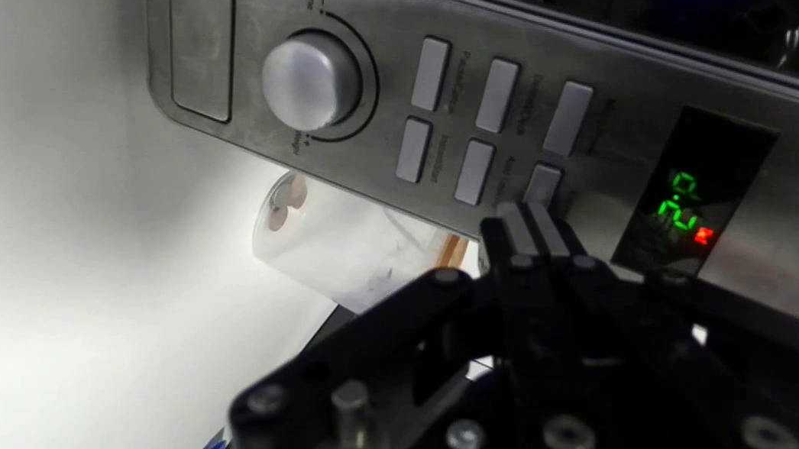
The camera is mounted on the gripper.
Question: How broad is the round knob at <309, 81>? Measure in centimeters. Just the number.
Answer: 3.4

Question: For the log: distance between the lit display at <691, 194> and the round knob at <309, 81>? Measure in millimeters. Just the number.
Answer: 123

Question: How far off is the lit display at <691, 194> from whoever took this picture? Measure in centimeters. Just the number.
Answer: 16.4

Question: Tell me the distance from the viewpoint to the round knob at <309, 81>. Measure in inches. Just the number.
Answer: 7.2

